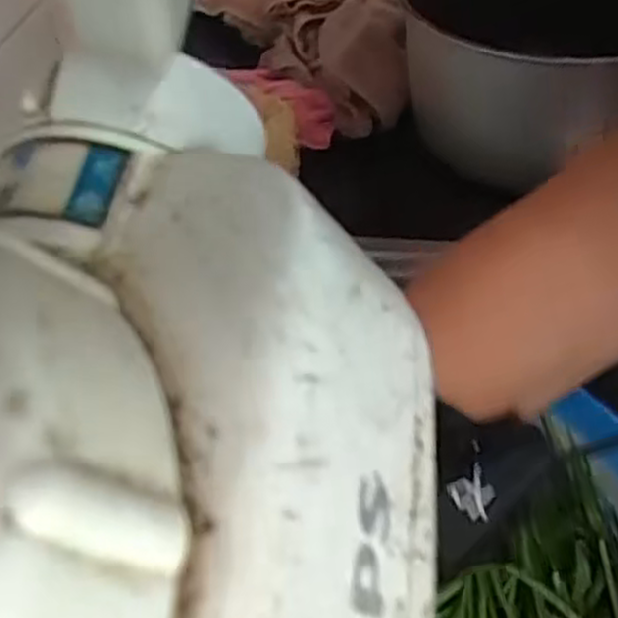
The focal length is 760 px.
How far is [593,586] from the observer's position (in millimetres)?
344

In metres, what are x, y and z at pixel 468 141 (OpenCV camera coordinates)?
(0.116, -0.122, 0.533)

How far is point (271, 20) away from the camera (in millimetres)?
567

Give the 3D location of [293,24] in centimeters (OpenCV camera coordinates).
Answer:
(-1.1, -20.9, 53.5)

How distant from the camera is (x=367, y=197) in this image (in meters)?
0.598

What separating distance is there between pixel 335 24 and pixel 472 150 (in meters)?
0.135

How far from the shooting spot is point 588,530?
0.349 meters

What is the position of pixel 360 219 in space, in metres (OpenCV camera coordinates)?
(0.042, -0.075, 0.617)

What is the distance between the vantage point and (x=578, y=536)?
348mm

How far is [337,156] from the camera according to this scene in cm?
55.5

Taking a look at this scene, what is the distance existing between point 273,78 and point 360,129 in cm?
7.0

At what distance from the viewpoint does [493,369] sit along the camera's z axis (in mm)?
292

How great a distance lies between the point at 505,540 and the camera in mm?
341

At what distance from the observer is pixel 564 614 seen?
330 mm
